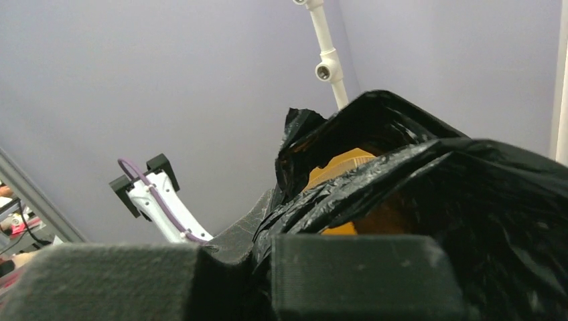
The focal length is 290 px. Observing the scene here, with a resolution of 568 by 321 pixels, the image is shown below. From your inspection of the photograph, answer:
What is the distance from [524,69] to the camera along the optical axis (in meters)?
0.614

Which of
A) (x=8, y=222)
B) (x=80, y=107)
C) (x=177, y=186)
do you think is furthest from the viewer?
(x=8, y=222)

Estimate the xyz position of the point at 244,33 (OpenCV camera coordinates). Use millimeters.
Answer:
(-131, -365, 841)

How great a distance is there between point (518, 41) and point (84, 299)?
801 millimetres

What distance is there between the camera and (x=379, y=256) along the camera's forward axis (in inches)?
1.28

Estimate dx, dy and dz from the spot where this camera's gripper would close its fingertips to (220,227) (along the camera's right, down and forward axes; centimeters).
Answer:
(-22.3, 21.0, 81.8)

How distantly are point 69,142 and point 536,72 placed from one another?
1.065 metres

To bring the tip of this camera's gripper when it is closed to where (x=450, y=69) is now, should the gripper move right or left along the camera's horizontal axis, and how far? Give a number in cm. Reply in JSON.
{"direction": "right", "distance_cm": 42.9}

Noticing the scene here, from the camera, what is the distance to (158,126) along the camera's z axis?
0.794 metres

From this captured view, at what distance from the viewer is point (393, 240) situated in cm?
3.4

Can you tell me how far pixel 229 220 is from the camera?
0.975 m

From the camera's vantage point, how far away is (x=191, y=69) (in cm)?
79.6

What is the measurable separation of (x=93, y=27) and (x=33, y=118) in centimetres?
25.0

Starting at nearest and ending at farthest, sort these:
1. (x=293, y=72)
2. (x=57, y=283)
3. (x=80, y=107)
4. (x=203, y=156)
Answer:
1. (x=57, y=283)
2. (x=80, y=107)
3. (x=203, y=156)
4. (x=293, y=72)

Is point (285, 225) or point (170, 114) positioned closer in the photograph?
point (285, 225)

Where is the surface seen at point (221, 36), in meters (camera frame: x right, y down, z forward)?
(-0.190, -0.345, 0.812)

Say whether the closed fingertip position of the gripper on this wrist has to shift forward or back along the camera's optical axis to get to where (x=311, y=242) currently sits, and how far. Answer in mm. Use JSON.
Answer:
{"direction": "back", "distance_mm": 114}

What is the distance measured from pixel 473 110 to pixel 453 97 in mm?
61

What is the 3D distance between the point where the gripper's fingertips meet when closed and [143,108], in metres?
0.738

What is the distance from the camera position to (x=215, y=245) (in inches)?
3.26

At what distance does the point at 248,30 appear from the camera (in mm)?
846

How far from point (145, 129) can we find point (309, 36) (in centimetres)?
58.2

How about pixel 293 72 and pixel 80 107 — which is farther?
pixel 293 72

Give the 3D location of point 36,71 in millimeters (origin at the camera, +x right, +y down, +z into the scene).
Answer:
(-563, -196, 640)

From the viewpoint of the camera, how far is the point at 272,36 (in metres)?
0.886

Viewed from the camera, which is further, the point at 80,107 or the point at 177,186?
the point at 80,107

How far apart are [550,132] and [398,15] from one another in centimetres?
47.5
